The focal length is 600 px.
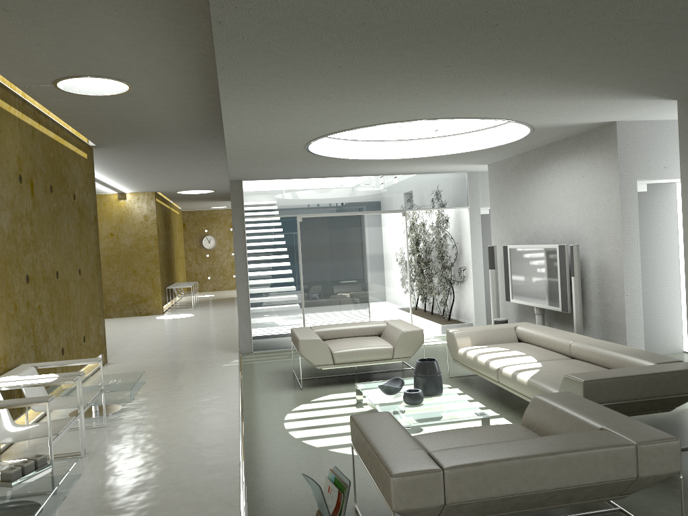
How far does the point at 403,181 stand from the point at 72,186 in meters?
4.95

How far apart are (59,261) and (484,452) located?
232 inches

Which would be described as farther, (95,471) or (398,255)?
(398,255)

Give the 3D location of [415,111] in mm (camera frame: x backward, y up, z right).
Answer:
(-5042, 1237, 606)

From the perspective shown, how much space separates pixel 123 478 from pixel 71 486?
0.63 metres

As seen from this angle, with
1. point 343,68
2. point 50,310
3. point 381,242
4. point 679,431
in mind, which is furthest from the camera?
point 381,242

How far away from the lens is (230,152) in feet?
21.7

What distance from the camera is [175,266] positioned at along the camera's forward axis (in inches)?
782

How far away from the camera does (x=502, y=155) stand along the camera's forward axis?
26.8ft

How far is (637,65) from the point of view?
3.99 metres

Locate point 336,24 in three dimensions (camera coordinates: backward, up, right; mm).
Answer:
(-2929, 1148, -35)

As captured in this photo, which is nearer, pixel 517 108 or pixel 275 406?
pixel 517 108

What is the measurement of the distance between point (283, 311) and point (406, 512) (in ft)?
22.5

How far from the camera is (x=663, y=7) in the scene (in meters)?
2.96

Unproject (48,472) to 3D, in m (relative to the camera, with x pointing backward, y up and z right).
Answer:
(-3.73, -1.34, -1.85)

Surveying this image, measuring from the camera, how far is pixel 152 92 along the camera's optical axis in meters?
6.17

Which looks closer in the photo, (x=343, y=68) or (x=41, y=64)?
(x=343, y=68)

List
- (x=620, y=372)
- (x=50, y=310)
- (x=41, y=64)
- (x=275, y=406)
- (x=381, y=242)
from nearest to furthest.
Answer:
(x=620, y=372), (x=41, y=64), (x=275, y=406), (x=50, y=310), (x=381, y=242)

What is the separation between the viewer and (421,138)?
306 inches

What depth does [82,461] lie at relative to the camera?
15.6ft

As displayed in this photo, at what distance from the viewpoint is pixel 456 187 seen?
9.91 metres

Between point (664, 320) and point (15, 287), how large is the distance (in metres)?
6.57

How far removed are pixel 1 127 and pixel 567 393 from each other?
5.33 m
